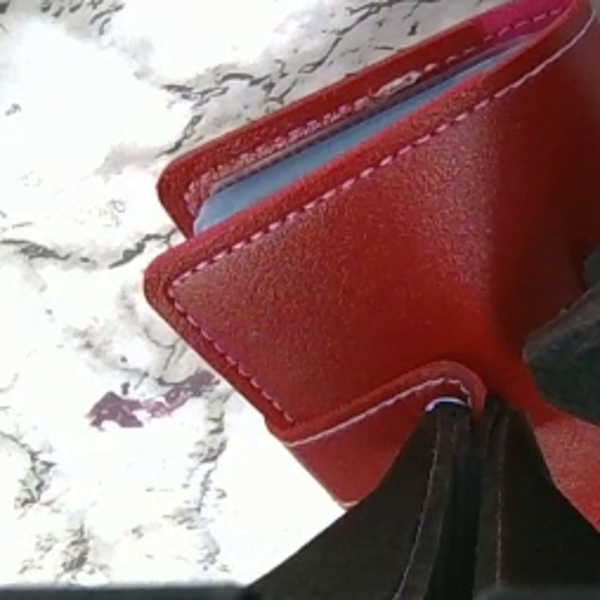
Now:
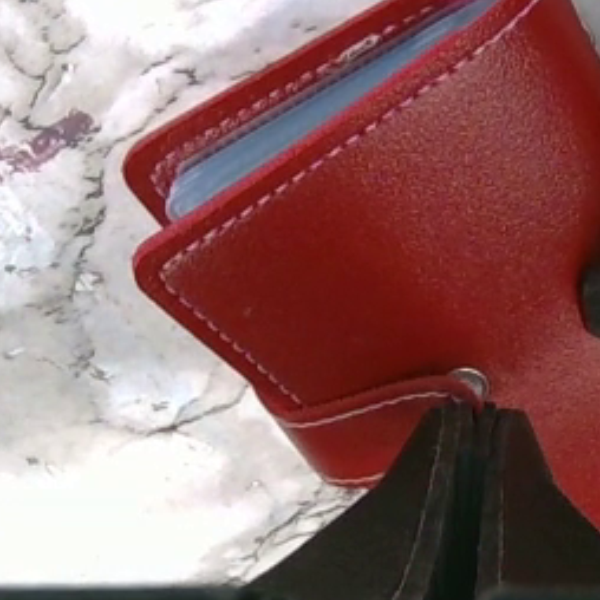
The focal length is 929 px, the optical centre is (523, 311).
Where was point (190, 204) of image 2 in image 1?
moved
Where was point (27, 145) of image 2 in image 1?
[161, 397]
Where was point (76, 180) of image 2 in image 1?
[201, 421]
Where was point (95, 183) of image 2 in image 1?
[217, 421]
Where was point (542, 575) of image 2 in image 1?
on the gripper
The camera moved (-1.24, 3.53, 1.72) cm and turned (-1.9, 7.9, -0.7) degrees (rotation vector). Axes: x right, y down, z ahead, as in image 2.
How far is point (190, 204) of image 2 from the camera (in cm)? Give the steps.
In image 1: it moved, so can't triangulate
Depth ≈ 14.0 cm
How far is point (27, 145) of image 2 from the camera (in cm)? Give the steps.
In image 1: (161, 397)
Lens distortion: small
Without the rotation = (161, 397) rotated by (1.9, -7.9, 0.7) degrees = (4, 365)
Shift in y = 365 - 145 = 220 px
Pixels from centre = 365 - 311 = 54 px
Depth = (focal length · move down - pixels from centre · move ahead) / shift = (929 · 3.53 - 54 · 1.72) / 220 = (3279.37 - 92.88) / 220 = 3186.49 / 220 = 14.5 cm
